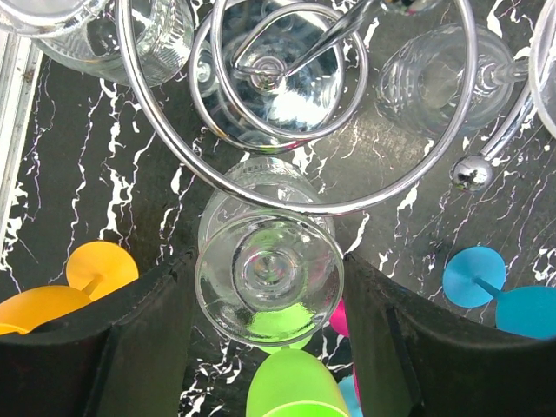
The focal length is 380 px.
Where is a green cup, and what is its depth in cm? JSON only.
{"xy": [294, 390], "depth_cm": 26.6}
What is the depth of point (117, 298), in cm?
9.4
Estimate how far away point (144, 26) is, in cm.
16.0
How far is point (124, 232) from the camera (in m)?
0.387
